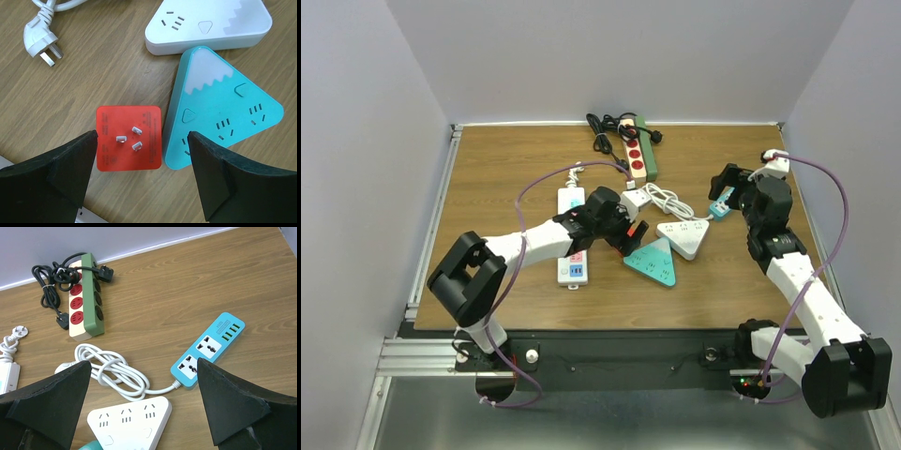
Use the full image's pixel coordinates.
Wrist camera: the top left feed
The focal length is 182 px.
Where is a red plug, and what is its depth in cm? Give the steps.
Location: (129, 138)
Opposite edges: (128, 106), (129, 170)
Size in pixels = sqrt((129 - 128)^2 + (170 - 106)^2) = 64 px
Physical size: about 5.9 cm
Distance from the camera = focal length * physical size / size in pixels = 182 * 5.9 / 64 = 16.8 cm
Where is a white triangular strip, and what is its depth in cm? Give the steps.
Location: (208, 23)
Opposite edges: (145, 28), (272, 19)
Size in pixels = sqrt((272 - 145)^2 + (28 - 19)^2) = 127 px
Physical size: about 13.3 cm
Distance from the camera = focal length * physical size / size in pixels = 182 * 13.3 / 127 = 19.1 cm
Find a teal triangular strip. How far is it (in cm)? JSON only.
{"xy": [223, 116], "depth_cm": 19.9}
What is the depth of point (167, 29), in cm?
19.8
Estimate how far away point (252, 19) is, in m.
0.19
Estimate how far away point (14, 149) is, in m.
0.21
